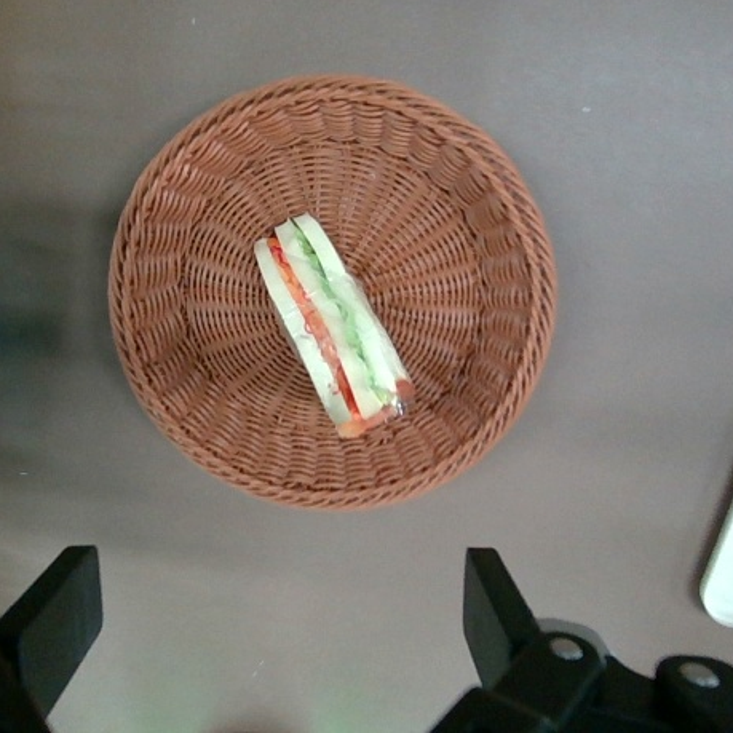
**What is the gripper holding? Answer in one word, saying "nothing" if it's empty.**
Nothing

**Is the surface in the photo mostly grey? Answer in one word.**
Yes

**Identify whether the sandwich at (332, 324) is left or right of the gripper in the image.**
right

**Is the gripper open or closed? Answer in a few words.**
It is open

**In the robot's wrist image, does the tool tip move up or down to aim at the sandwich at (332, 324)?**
up

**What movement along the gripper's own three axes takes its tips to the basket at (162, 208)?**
left: 9.8 centimetres, then up: 10.8 centimetres, then forward: 26.1 centimetres

